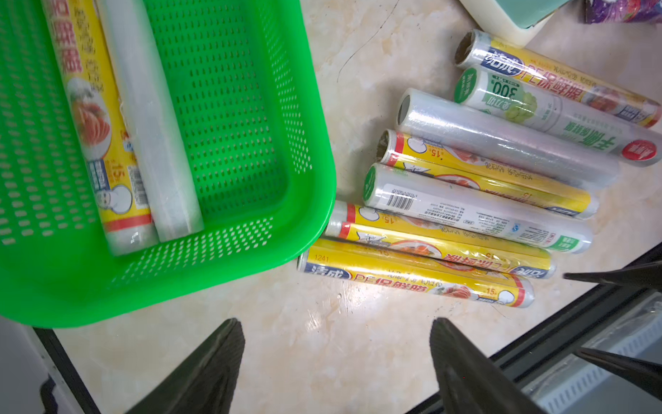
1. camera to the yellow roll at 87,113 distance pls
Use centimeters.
About 20.7 centimeters.
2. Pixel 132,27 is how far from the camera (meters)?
About 0.213 meters.
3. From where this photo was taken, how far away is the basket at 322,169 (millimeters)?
About 200 millimeters.
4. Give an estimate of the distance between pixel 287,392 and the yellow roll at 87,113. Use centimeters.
About 34.4 centimeters.
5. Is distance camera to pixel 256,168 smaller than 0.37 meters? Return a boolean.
True
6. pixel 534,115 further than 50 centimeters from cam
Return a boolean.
False
